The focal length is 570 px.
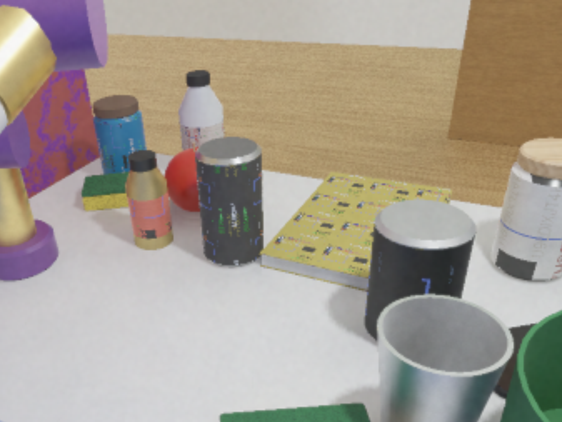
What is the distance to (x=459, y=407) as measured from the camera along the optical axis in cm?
34.4

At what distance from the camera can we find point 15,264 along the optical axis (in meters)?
0.570

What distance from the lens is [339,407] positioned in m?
0.383

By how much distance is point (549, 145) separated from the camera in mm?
558

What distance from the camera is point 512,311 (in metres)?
0.540

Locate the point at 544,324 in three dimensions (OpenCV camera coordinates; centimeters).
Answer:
(16.1, 7.2, 37.5)

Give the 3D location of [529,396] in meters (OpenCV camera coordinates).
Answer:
(0.132, 0.100, 0.319)

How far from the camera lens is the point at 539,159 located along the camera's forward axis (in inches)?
21.00

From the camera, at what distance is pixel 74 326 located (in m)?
0.514

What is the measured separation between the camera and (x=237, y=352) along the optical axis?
0.484m

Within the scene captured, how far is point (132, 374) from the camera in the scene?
458 millimetres

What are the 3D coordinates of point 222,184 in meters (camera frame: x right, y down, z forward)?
(-0.057, -0.025, 0.555)
